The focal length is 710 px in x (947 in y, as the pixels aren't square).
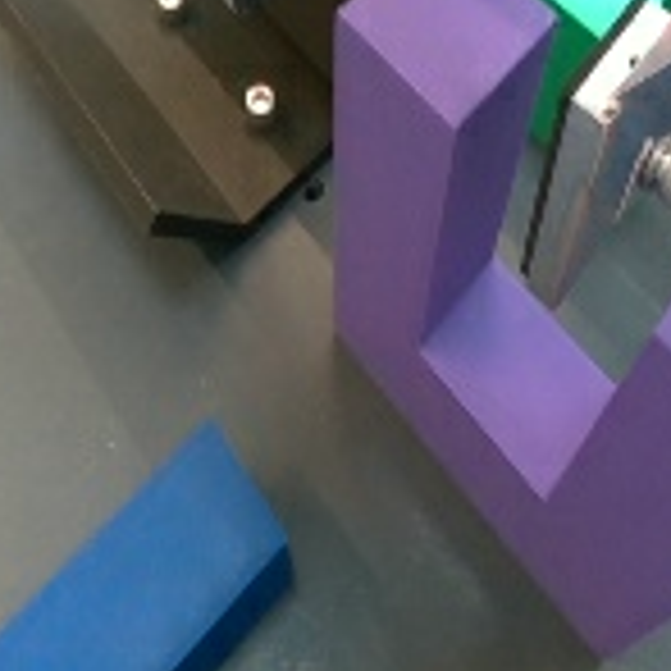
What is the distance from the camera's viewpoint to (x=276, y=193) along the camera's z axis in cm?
22.8

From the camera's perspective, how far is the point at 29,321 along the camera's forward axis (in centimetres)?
21.9

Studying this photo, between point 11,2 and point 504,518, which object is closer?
point 504,518

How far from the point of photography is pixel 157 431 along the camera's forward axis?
208 millimetres

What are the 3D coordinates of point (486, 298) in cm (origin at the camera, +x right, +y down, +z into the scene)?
(3.9, -0.7, 18.2)

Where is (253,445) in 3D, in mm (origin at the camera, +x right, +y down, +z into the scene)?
(-23, 23, 206)

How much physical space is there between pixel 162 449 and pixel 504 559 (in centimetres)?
9.7

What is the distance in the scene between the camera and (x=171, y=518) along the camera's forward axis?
168 mm

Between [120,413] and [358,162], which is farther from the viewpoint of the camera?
[120,413]

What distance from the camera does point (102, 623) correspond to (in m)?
0.16

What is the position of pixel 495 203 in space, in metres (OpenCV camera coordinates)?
(0.037, -0.023, 0.161)

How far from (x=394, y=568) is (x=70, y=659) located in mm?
81

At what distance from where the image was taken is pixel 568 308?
22.1 cm

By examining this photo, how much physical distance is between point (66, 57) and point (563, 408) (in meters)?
0.17

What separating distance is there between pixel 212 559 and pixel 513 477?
0.234 feet

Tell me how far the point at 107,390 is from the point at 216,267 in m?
0.04

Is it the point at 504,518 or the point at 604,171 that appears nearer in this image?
the point at 604,171

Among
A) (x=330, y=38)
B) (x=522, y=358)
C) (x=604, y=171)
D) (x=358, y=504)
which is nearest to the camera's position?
(x=604, y=171)

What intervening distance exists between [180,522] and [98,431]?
5.2cm

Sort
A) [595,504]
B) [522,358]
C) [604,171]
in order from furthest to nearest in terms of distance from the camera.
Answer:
1. [522,358]
2. [595,504]
3. [604,171]

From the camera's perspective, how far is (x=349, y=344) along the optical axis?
21.4cm

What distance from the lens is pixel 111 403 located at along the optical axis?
0.21 meters

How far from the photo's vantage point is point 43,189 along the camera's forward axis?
0.774ft
